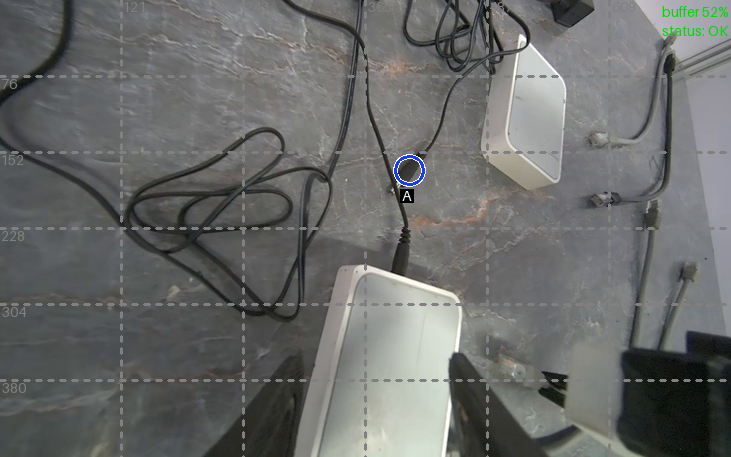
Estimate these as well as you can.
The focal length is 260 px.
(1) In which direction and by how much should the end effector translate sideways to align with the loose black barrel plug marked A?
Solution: 27 millimeters right.
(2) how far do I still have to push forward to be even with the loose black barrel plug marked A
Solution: Approx. 95 millimeters.
